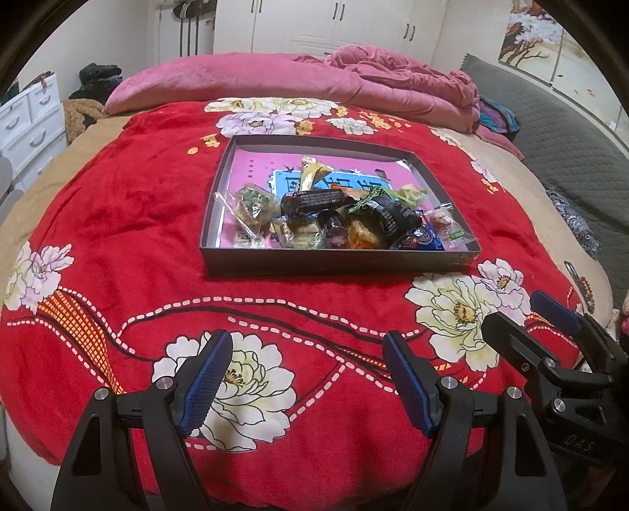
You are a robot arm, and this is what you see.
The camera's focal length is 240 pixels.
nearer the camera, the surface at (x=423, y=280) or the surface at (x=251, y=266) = The surface at (x=251, y=266)
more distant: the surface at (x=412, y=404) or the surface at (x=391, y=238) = The surface at (x=391, y=238)
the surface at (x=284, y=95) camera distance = 51 cm
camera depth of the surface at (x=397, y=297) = 22 cm
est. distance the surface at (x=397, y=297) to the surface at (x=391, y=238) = 6 cm
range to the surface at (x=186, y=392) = 7 cm
